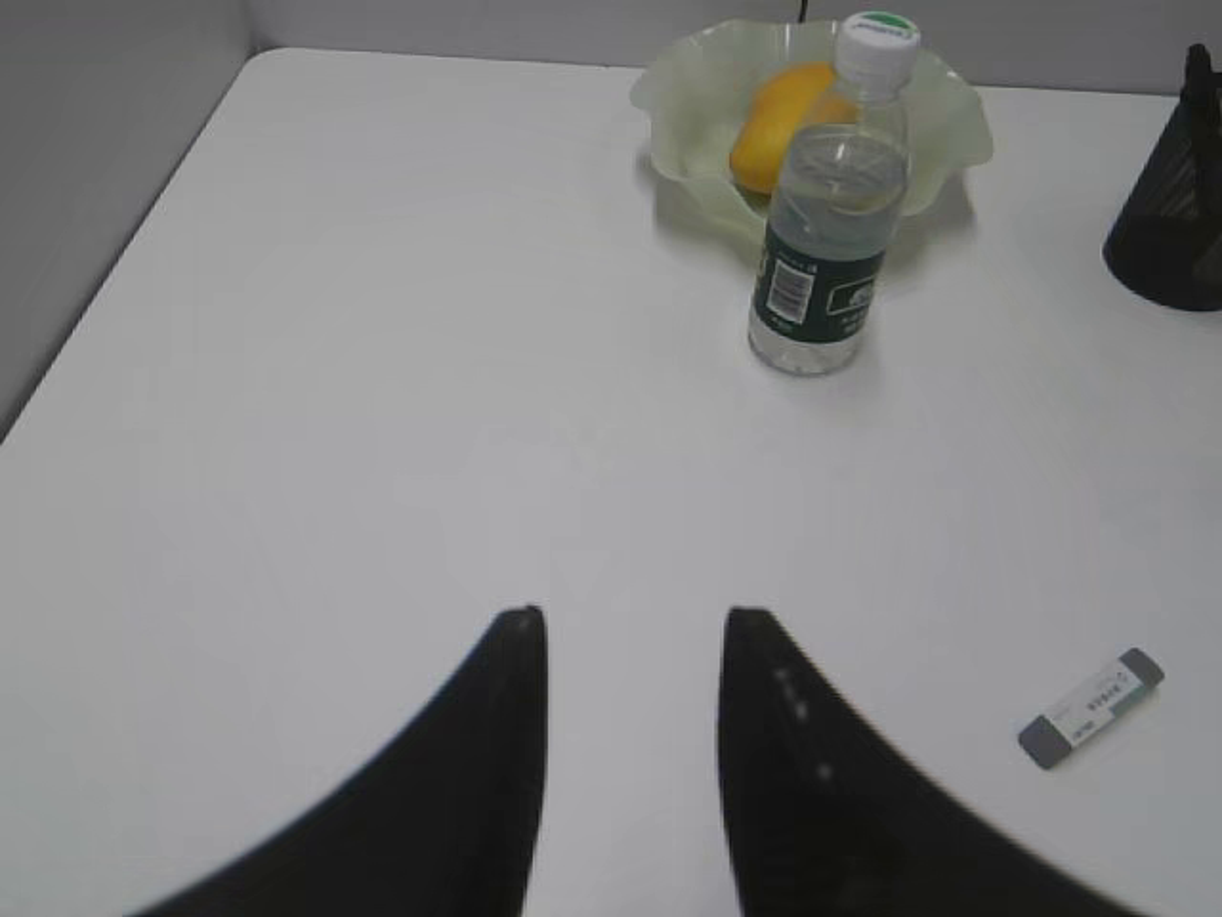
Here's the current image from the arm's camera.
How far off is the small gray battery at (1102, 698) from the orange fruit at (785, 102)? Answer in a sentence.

I get 366 mm.

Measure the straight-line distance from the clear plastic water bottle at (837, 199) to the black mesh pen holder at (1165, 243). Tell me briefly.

Estimated: 222 mm.

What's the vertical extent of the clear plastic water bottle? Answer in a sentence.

Its top is 170 mm up.

